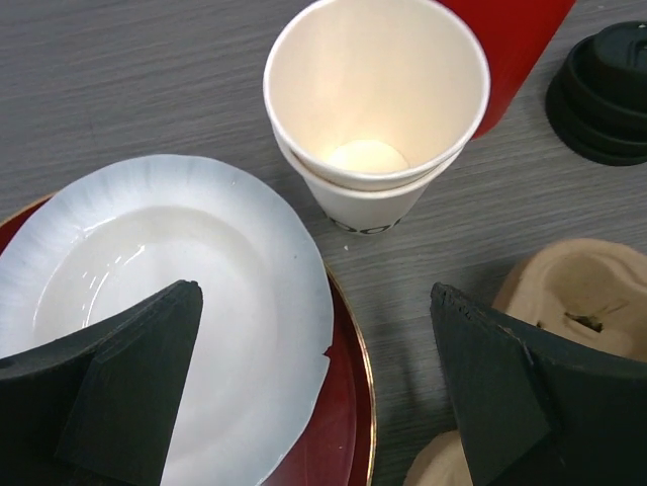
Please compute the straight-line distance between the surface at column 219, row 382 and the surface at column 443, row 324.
14.8cm

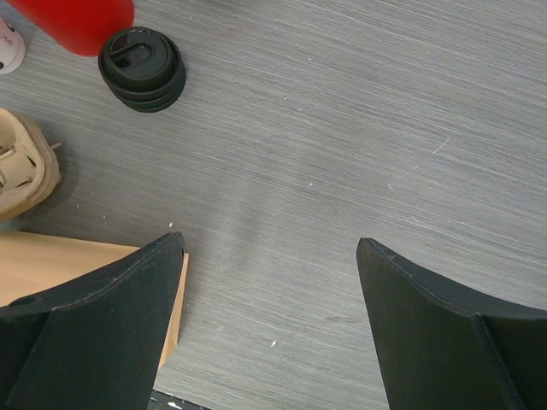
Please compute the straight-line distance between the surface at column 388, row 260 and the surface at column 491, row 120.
39.4cm

